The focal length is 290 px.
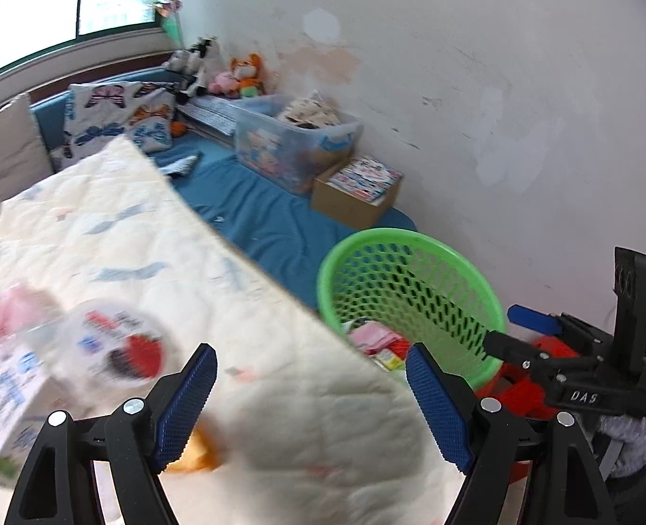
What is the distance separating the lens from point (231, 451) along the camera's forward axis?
16.4cm

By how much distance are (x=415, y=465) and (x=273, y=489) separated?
0.352 ft

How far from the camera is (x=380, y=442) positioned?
18.8cm

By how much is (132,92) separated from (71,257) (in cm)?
129.5

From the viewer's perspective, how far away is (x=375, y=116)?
93.7 centimetres

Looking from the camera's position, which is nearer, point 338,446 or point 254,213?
point 338,446

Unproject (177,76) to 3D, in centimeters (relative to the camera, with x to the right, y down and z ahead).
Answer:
(-78.0, -103.3, 122.0)

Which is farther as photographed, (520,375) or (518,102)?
(520,375)

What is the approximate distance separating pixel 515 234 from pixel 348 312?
65.7 centimetres

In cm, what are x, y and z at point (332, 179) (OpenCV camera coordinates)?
(3.5, -27.8, 94.9)

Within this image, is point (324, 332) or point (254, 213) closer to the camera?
point (324, 332)

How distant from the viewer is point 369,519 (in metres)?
0.142

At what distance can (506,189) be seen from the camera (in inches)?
29.51

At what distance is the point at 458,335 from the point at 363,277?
188 millimetres

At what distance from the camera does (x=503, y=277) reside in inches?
34.22

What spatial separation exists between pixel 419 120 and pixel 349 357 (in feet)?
2.835

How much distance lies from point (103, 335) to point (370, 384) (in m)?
0.209

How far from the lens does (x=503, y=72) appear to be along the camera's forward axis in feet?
1.911

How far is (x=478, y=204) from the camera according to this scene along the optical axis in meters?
0.837

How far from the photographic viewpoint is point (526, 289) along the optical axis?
820 mm

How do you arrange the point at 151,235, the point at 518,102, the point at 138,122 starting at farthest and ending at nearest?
the point at 138,122, the point at 518,102, the point at 151,235

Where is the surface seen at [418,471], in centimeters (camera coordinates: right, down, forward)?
(7.5, 15.8, 17.2)

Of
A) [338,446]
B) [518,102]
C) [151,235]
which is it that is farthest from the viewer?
[518,102]
